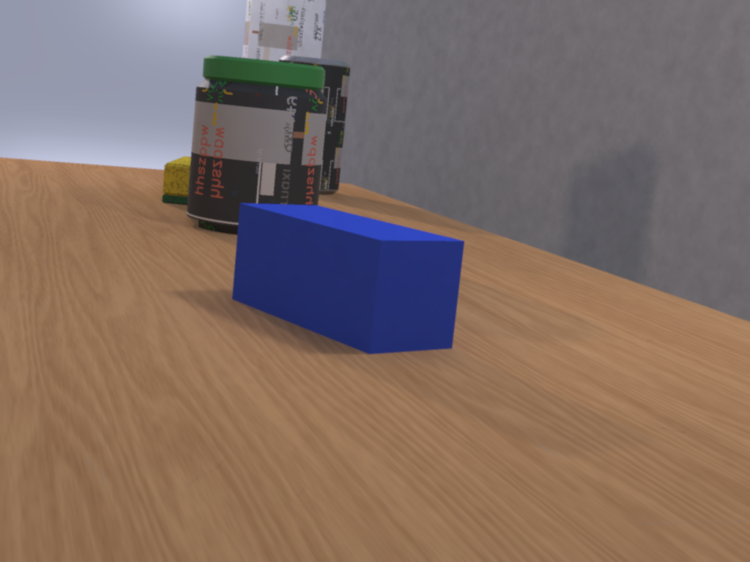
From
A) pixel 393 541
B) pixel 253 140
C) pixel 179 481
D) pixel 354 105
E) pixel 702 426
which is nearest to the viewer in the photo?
pixel 393 541

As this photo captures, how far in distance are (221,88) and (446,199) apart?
4.024 m

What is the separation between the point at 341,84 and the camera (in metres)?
1.019

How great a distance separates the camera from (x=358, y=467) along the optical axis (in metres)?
0.282

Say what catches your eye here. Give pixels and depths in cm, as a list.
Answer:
- jar [255, 138]: 68.0 cm

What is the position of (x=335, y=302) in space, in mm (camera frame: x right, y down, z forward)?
(-15, 8, 425)

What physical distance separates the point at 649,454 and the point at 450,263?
0.128 metres

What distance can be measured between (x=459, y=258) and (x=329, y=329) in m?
0.056

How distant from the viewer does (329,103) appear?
1013 millimetres

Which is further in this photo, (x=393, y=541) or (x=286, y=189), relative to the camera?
(x=286, y=189)

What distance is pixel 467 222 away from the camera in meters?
4.545

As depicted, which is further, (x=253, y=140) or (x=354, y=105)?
(x=354, y=105)

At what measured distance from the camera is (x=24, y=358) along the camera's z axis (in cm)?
35.3

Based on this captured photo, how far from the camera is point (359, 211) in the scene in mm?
919

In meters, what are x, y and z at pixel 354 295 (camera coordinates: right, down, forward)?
(-0.007, 0.005, 0.415)

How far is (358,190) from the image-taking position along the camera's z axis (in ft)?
3.677

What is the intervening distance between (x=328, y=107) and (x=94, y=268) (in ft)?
1.701

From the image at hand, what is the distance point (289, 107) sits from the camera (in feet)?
2.240
